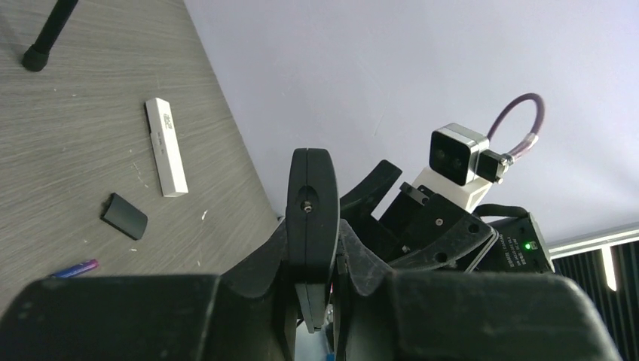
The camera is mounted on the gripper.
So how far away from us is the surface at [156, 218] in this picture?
Approximately 0.452 m.
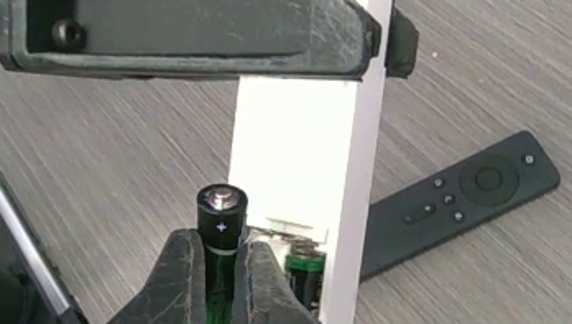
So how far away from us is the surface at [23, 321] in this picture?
Approximately 0.453 m.
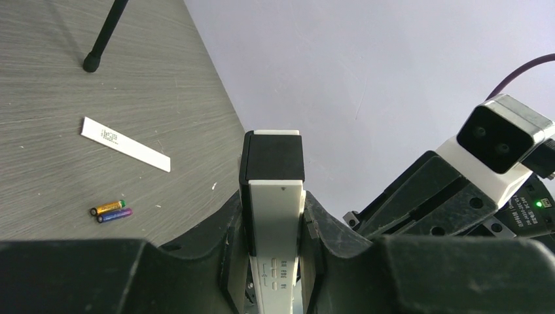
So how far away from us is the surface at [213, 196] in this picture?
Approximately 0.577 m.
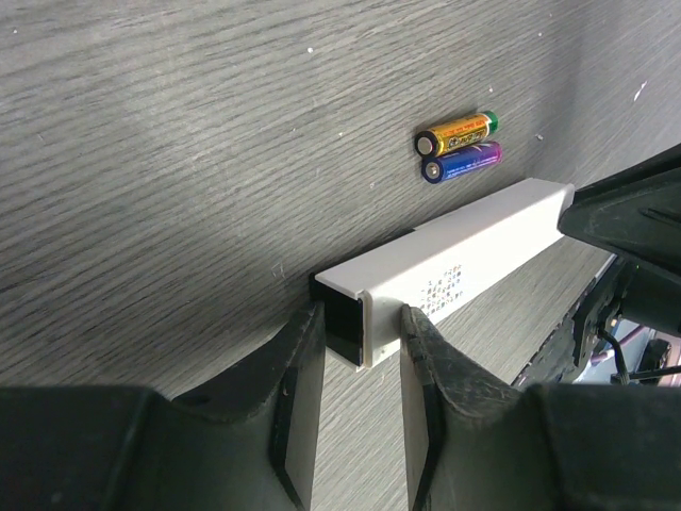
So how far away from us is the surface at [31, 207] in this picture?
Approximately 0.091 m.
